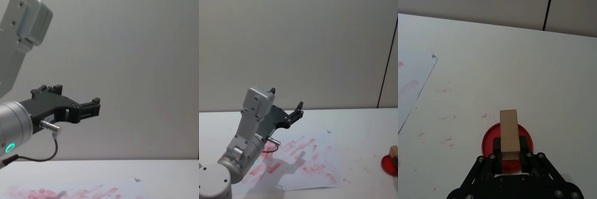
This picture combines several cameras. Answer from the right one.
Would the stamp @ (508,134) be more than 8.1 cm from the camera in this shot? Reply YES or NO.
YES.
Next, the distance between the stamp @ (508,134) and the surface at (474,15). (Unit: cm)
~29.7 cm.
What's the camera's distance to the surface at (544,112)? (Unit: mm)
~238 mm.
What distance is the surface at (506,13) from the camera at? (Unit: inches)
~13.1 in.
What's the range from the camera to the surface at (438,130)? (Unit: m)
~0.228 m.
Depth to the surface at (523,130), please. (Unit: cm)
~20.8 cm.
